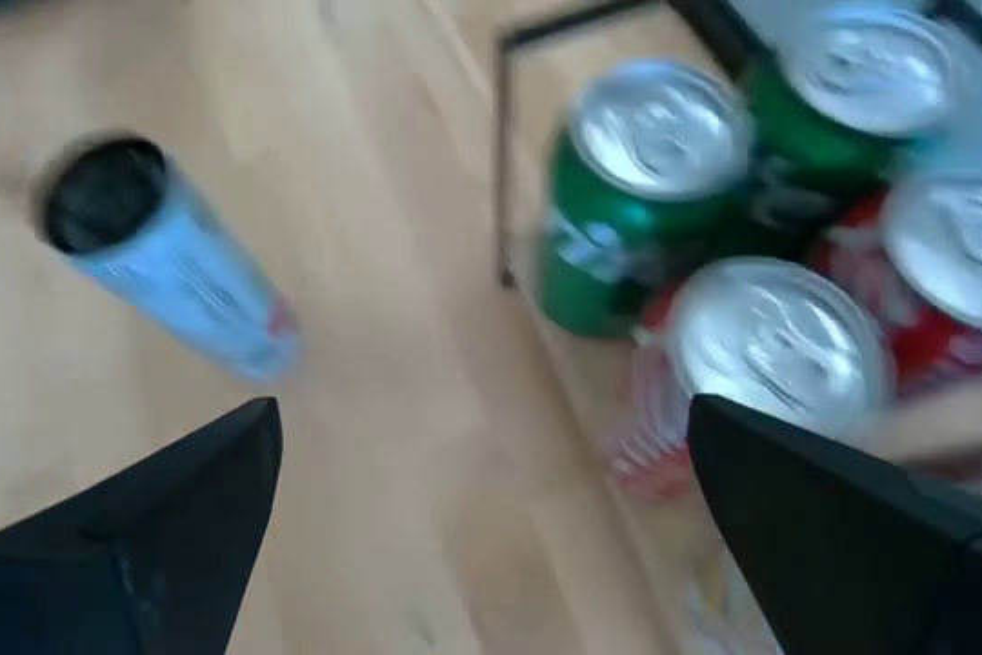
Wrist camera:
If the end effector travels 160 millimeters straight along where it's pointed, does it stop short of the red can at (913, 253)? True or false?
False.
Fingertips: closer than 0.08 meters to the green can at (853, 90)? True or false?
False.
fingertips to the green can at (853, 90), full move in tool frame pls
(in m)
Right: 0.126 meters, up: 0.060 meters, forward: 0.107 meters.
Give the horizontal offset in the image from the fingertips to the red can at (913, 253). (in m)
Right: 0.127 meters.
